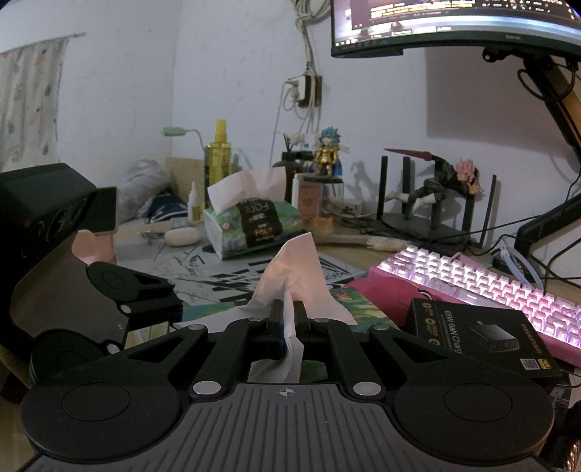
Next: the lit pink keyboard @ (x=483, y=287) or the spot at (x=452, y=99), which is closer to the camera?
The lit pink keyboard @ (x=483, y=287).

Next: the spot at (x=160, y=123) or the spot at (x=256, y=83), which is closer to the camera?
The spot at (x=256, y=83).

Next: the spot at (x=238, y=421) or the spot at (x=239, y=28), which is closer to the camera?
The spot at (x=238, y=421).

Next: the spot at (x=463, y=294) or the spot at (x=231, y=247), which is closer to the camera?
The spot at (x=463, y=294).

